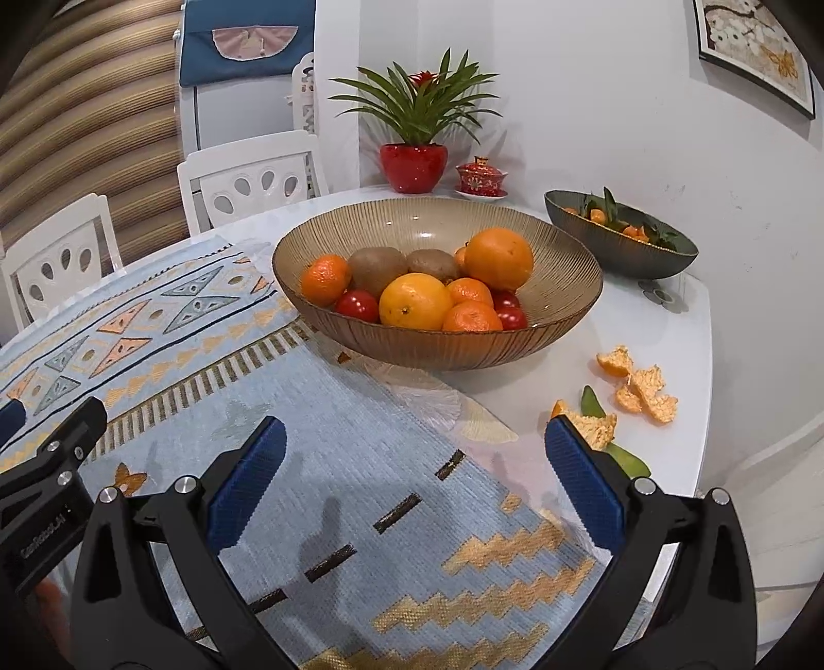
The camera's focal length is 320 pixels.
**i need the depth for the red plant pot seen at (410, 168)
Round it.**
63 centimetres.

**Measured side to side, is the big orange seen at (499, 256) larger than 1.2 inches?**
Yes.

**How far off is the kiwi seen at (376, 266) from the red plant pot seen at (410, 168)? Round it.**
48 centimetres.

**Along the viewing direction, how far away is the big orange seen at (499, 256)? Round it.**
24 centimetres.

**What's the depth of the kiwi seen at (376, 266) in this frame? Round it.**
25 centimetres.

